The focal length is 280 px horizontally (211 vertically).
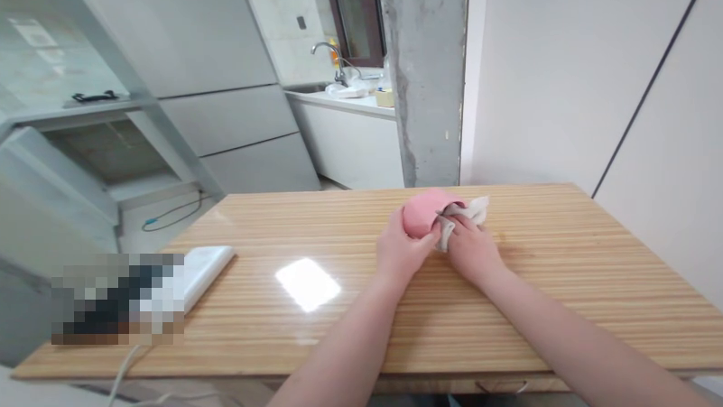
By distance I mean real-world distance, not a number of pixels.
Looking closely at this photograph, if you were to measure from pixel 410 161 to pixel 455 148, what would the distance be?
25.4 cm

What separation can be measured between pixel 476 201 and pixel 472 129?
45.2 centimetres

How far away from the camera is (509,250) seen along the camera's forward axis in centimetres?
44.3

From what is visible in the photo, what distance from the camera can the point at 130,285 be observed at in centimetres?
52.1

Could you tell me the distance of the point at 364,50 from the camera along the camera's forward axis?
1832 millimetres

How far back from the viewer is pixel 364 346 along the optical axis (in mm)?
311

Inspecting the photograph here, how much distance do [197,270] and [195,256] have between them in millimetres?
52

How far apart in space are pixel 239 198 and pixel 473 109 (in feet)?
2.219

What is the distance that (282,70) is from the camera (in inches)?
98.20

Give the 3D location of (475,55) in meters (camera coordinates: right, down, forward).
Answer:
(0.269, -0.469, 0.601)

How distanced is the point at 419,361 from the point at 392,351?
3.5 centimetres

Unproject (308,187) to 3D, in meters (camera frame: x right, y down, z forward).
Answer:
(-0.336, -0.146, 1.927)

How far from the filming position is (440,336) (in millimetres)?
344

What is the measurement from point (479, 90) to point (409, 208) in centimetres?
51.8

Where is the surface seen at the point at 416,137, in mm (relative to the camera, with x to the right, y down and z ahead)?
(180, -286, 883)

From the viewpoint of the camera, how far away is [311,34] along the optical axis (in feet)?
6.476

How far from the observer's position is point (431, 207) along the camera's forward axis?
1.254ft

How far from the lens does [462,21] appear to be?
0.524 metres
